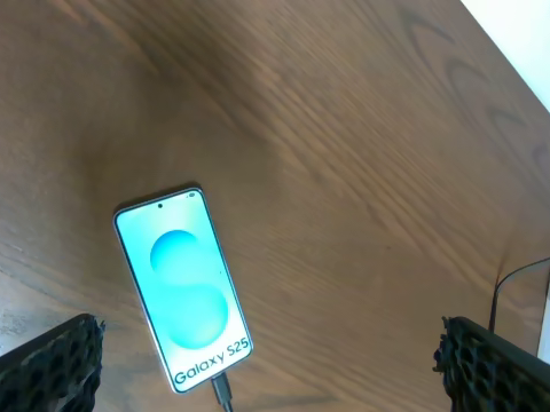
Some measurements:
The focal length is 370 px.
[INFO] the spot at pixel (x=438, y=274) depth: 452 mm
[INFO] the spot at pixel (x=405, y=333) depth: 416 mm
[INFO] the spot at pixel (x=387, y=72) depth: 425 mm
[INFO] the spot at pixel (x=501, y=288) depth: 524 mm
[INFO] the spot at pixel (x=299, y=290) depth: 346 mm
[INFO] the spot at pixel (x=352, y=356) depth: 375 mm
